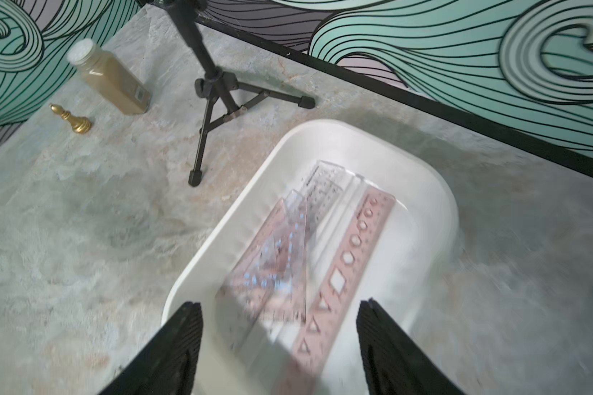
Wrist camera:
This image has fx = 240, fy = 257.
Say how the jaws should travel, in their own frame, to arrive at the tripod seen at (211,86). Left: 3.1 in; up: 1.9 in; forward: 9.5 in
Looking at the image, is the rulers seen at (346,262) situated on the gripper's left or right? Right
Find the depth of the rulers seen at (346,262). 9.8 in
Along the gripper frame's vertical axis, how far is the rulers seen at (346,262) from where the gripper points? Down: 3.8 in
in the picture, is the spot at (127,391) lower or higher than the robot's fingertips Lower
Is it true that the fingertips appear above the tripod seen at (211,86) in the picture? No
